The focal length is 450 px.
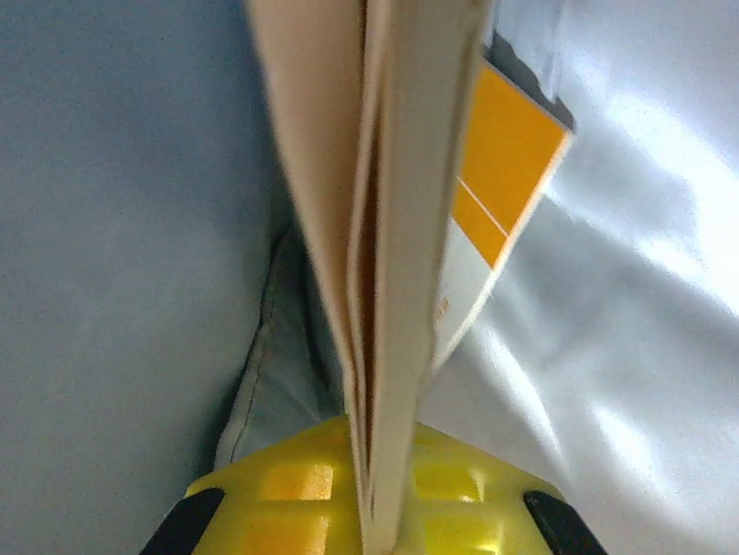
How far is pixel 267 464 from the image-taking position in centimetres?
7.1

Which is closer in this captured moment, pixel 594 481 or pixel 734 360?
pixel 734 360

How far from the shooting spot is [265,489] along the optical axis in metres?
0.067

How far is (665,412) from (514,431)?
0.080 m

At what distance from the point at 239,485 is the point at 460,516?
1.23 inches

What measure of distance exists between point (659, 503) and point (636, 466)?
14mm

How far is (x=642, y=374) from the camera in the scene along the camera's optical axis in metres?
0.172

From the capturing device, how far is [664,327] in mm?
164

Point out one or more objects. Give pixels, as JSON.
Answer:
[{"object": "orange band", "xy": [508, 150]}]

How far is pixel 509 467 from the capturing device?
0.226ft

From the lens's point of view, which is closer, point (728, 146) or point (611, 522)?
point (728, 146)

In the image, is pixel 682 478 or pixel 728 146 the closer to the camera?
pixel 728 146

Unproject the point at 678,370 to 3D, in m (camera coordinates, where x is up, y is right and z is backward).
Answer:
(-0.034, 0.112, -0.161)

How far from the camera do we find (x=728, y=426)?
14.9cm

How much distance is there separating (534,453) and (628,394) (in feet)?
0.209

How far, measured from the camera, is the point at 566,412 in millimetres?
203

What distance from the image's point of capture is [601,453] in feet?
0.622

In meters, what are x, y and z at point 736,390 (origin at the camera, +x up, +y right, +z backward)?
(-0.037, 0.120, -0.146)
